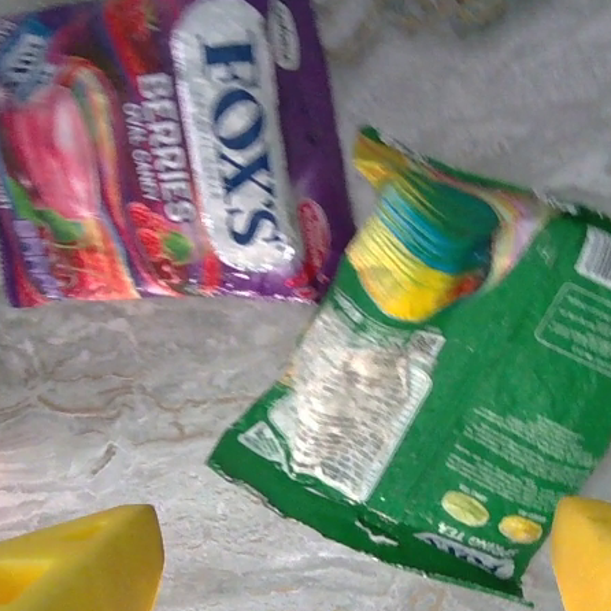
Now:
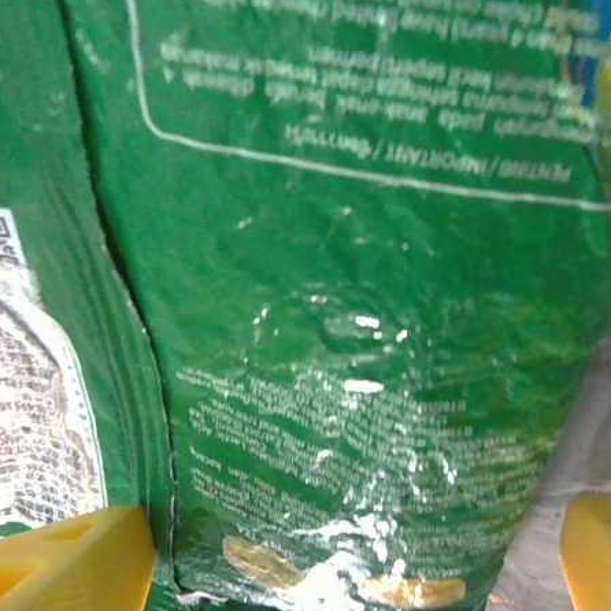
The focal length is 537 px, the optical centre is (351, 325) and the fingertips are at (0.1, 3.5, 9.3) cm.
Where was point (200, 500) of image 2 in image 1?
[444, 470]
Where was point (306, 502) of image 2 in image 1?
[506, 471]
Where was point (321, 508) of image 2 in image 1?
[512, 474]
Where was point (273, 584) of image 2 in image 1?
[463, 517]
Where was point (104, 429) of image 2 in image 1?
[412, 431]
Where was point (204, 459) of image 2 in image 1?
[462, 449]
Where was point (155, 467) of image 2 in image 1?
[427, 452]
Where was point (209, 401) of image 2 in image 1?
[479, 423]
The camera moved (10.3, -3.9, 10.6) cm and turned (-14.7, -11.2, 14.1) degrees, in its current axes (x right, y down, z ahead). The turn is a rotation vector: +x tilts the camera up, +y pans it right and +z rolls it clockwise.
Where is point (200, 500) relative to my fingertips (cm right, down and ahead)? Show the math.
Match in image 1: (444, 470)
Lens distortion: small
With the camera's turn undone = (444, 470) rotated by (14.7, 11.2, -14.1) degrees = (569, 293)
Shift in x = 569 - 200 = 369 px
Pixels from centre = 569 - 351 = 218 px
Depth = (focal length · move right - pixels from centre · move ahead) / shift = (537 · 10.3 - 218 · 10.6) / 369 = (5531.1 - 2310.8) / 369 = 3220.3 / 369 = 8.7 cm
Right of the camera = (x - centre x) · depth / focal length = (200 - 351) · 8.7 / 537 = -2.4 cm
Down from the camera = (y - centre y) · depth / focal length = (500 - 325) · 8.7 / 537 = 2.8 cm
Offset = (right, down, depth) - fingertips = (-2.4, 2.8, 8.7) - (0.1, 3.5, 9.3) = (-2.5, -0.7, -0.6) cm
Between the fingers? maybe
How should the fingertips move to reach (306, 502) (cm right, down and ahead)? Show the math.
Match in image 1: (506, 471)
Lens distortion: small
With the camera's turn undone = (506, 471) rotated by (14.7, 11.2, -14.1) degrees = (638, 279)
Shift in x = 638 - 306 = 332 px
Pixels from centre = 638 - 351 = 287 px
Depth = (focal length · move right - pixels from centre · move ahead) / shift = (537 · 10.3 - 287 · 10.6) / 332 = (5531.1 - 3042.2) / 332 = 2488.9 / 332 = 7.5 cm
Right of the camera = (x - centre x) · depth / focal length = (306 - 351) · 7.5 / 537 = -0.6 cm
Down from the camera = (y - centre y) · depth / focal length = (502 - 325) · 7.5 / 537 = 2.5 cm
Offset = (right, down, depth) - fingertips = (-0.6, 2.5, 7.5) - (0.1, 3.5, 9.3) = (-0.7, -1.0, -1.8) cm
Between the fingers? maybe
